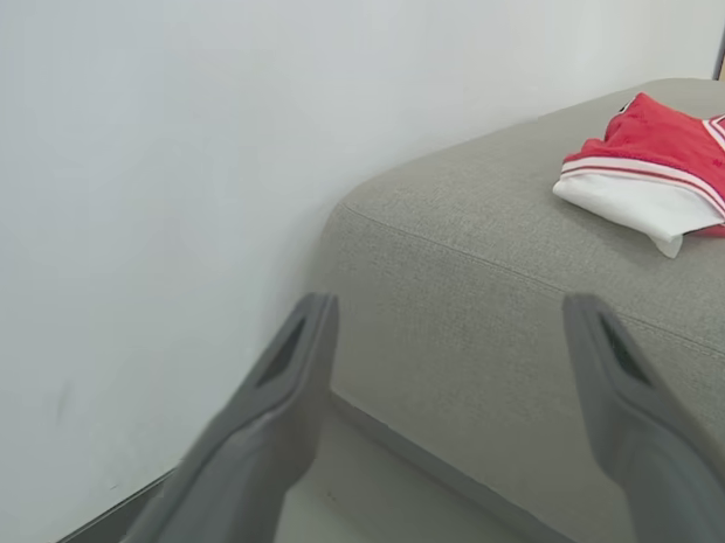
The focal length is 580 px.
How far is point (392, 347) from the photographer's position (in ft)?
1.849

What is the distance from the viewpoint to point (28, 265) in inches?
19.41

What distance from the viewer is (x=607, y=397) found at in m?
0.077

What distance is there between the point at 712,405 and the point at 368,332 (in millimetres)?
321

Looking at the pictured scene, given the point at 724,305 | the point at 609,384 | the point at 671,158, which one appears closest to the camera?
the point at 609,384

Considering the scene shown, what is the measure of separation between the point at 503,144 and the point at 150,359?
44.3cm

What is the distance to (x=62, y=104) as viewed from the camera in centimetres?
46.2

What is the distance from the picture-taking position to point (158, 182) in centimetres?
53.8

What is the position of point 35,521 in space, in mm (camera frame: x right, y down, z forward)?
(-296, 229, 586)

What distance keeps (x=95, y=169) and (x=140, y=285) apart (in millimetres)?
119

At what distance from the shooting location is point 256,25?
1.769ft

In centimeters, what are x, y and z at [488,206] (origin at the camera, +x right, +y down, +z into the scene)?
(11.5, -5.9, 51.6)

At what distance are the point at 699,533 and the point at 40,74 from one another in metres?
0.501

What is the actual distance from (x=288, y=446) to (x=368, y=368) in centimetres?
52.8

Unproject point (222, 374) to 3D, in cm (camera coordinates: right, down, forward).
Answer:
(-15.1, 11.4, 67.9)

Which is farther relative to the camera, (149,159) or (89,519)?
(89,519)

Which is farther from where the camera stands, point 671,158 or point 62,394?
point 62,394

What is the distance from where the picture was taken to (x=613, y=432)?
0.257ft

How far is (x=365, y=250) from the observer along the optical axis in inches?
22.31

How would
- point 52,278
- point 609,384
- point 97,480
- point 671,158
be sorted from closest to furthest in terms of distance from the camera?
point 609,384 → point 671,158 → point 52,278 → point 97,480

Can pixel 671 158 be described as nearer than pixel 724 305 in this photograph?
No

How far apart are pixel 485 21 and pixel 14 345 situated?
65.0cm

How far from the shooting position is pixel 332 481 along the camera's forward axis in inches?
28.05
